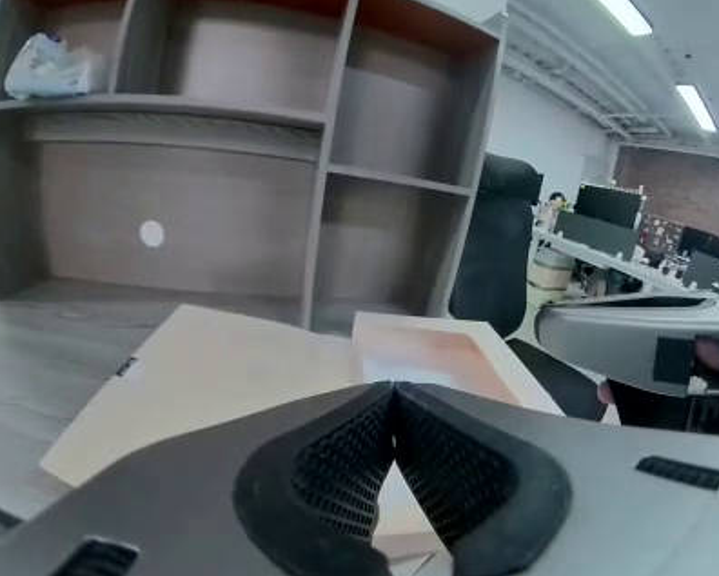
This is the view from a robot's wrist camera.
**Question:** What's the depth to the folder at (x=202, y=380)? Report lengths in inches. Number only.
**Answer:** 12.6

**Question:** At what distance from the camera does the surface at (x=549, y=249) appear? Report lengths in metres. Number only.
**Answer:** 2.226

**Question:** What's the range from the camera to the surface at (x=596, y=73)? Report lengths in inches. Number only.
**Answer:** 73.8

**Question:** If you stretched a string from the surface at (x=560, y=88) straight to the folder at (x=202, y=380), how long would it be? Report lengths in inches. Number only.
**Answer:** 171.0

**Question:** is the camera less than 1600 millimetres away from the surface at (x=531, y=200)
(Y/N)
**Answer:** Y

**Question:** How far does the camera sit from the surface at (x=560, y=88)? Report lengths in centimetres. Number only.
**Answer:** 239.1

